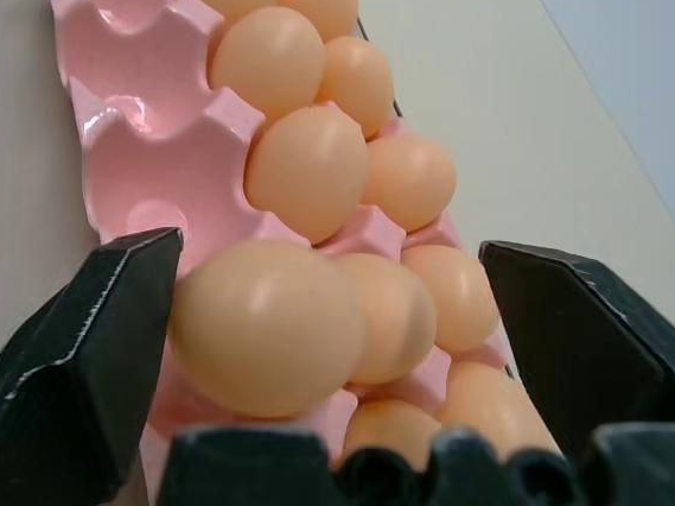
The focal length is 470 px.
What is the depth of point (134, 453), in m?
0.070
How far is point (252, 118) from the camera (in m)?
0.148
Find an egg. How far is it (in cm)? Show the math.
Location: (454, 277)
Endpoints: (435, 246), (476, 345)
Span in pixels = √((476 - 435)² + (345 - 246)²) = 107 px
Actual span ≈ 3.6 cm
Depth = focal length × actual span / span in pixels = 470 × 3.6 / 107 = 15.8 cm
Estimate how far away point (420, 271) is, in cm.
15.8
